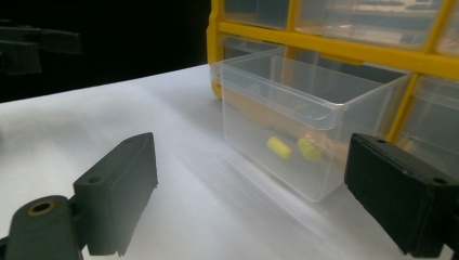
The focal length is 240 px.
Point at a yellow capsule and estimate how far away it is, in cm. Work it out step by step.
Pixel: (276, 145)
Opposite edges: (268, 139), (291, 156)
Apparent size = √((291 - 268)² + (156 - 139)²) = 29 px
Actual size ≈ 2.2 cm
Distance from the camera = focal length × actual size / apparent size = 240 × 2.2 / 29 = 18.2 cm
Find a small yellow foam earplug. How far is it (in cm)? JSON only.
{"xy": [311, 153], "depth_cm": 15.2}
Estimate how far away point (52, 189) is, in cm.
21.2
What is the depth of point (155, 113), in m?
0.34
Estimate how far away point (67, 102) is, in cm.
37.4
